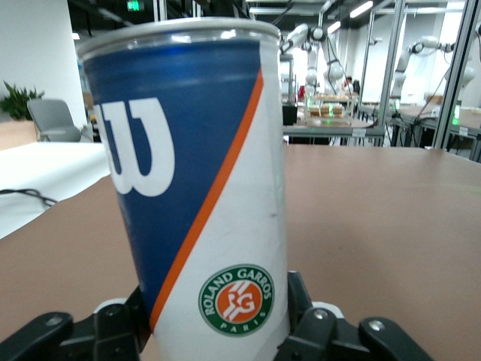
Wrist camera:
Aligning with the can. Lateral correction? Vertical correction in centimetres? 0.4 to the left, 7.2 up
